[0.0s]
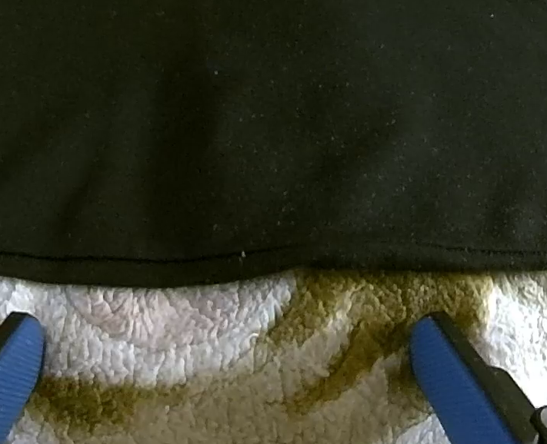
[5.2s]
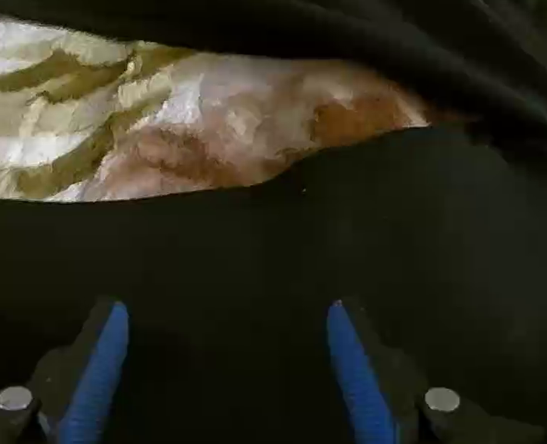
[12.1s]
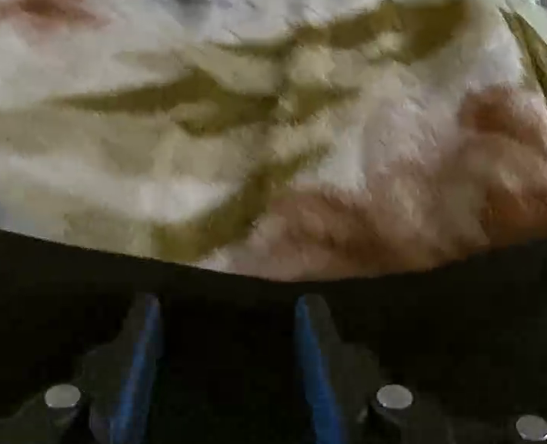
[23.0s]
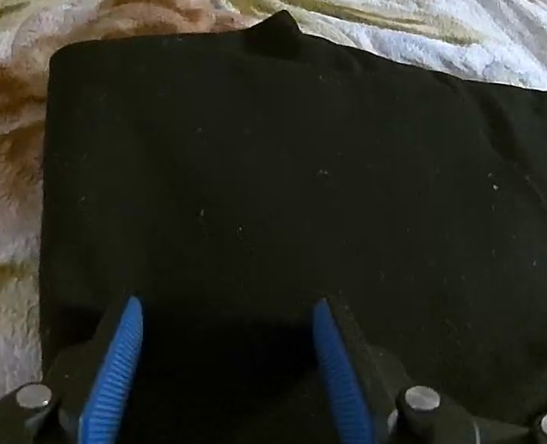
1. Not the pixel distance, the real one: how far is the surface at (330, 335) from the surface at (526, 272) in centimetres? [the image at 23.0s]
10.4 centimeters
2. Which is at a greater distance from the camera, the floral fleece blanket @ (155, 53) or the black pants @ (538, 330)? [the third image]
the floral fleece blanket
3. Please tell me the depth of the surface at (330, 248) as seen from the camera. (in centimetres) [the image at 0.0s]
12.2 centimeters
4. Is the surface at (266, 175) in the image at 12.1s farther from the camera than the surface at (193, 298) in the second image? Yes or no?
yes
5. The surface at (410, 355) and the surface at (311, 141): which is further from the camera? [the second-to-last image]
the surface at (311, 141)
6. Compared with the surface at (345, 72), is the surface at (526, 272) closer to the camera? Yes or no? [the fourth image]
yes
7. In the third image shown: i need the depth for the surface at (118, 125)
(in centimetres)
16.9 centimeters
